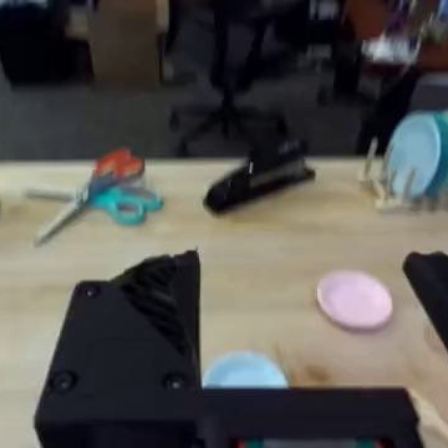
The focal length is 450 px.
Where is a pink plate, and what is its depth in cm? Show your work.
Location: (355, 300)
Edge pixels: (317, 299), (390, 299)
Size in the image = 390 − 317 = 73 px
Real size ≈ 8.0 cm
Distance = focal length × real size / size in the image = 450 × 8.0 / 73 = 49.3 cm
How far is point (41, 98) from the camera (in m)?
3.03
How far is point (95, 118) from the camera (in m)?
2.80
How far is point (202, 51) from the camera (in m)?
2.15
